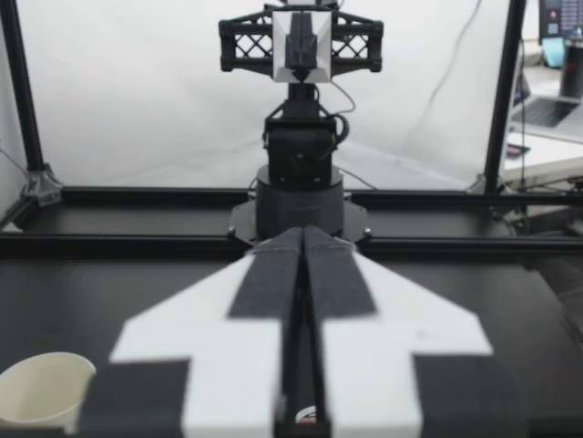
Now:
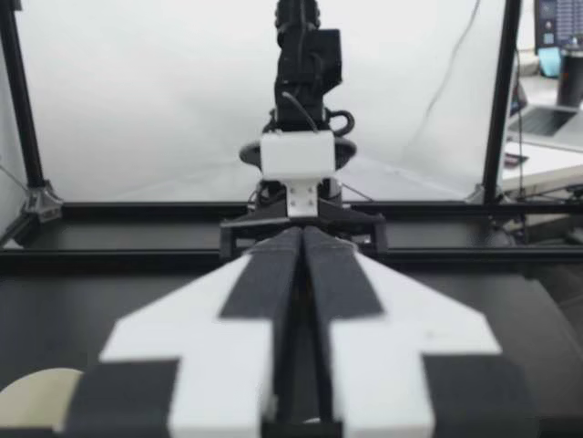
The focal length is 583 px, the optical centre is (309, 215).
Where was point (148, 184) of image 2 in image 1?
[148, 170]
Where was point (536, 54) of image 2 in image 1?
[540, 44]
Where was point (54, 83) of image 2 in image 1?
[55, 66]
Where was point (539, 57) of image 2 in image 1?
[543, 48]
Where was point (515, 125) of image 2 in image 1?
[518, 115]
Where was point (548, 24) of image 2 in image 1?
[553, 13]
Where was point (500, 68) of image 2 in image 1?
[504, 58]
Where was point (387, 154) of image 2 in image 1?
[389, 143]
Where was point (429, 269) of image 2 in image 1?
[429, 259]
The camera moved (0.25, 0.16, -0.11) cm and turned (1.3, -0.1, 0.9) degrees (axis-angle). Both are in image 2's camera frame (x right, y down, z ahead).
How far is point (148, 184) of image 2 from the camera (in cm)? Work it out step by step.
Match in image 1: (148, 170)
Lens distortion: small
Corrected for the turn = (148, 170) rotated by (-1.3, 0.1, -0.9) degrees = (149, 186)
Shift in y = 186 - 184 = 2 px, too small to triangulate
Estimated depth ~ 95.6 cm
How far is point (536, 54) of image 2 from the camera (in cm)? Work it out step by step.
Match in image 1: (540, 44)
Lens distortion: small
Corrected for the turn = (540, 44) rotated by (-1.3, 0.1, -0.9) degrees = (537, 55)
Shift in x = 537 - 536 = 1 px, too small to triangulate
Estimated depth ~ 158.4 cm
